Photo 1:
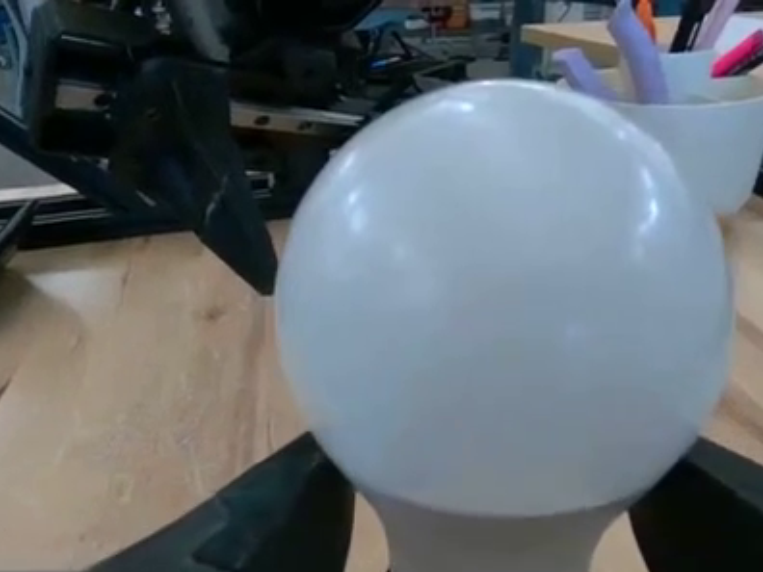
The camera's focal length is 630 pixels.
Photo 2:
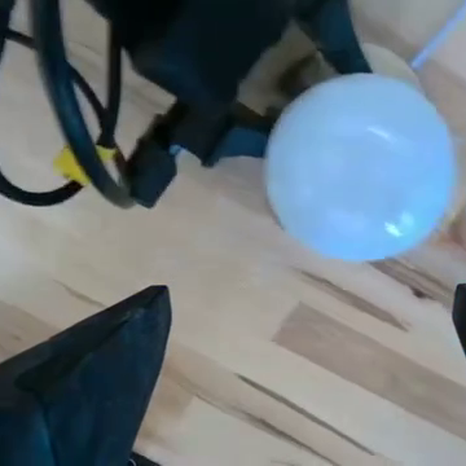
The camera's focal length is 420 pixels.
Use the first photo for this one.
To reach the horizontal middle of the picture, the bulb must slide left.
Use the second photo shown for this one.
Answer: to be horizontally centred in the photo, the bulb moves left.
